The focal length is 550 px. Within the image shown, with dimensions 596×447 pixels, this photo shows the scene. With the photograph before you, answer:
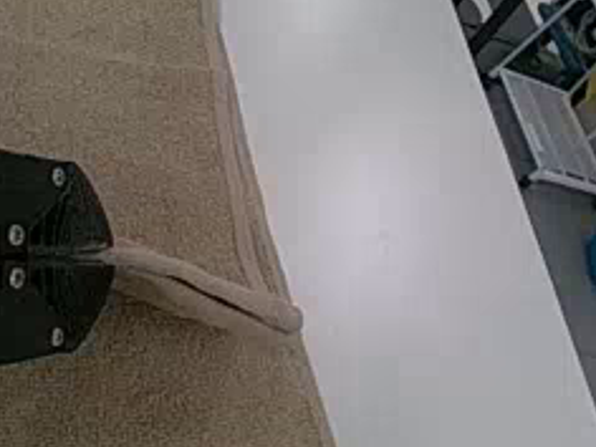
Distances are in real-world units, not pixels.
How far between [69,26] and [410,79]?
276 millimetres

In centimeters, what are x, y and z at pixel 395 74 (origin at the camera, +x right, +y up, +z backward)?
(8.2, 12.6, -47.1)

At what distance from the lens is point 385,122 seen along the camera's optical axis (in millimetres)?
427

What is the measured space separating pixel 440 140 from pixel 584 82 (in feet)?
7.480

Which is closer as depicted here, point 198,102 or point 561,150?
point 198,102

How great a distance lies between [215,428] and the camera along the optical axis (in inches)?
9.47

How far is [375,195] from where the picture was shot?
37.7 cm

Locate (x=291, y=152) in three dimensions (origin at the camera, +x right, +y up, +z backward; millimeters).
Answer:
(-4, 46, -365)

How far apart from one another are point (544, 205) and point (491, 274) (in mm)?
1791

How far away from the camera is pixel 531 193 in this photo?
2.010m

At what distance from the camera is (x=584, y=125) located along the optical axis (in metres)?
2.337

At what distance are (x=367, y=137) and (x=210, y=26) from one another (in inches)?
5.30

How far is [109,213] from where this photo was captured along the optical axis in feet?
0.891

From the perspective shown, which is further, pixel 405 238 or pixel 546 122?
pixel 546 122

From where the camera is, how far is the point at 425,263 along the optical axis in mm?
362

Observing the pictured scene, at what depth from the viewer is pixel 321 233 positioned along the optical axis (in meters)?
0.337

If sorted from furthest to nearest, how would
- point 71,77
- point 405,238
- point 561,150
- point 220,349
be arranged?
point 561,150, point 405,238, point 71,77, point 220,349

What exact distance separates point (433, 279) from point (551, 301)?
10.6 cm

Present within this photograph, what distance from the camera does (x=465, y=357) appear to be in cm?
33.2

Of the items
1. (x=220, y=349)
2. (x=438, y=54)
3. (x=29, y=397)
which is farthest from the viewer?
(x=438, y=54)

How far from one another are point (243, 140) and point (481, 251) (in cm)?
18.6

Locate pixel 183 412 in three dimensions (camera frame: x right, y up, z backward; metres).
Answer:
(-0.051, -0.084, -0.238)

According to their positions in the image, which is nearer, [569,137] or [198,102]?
[198,102]
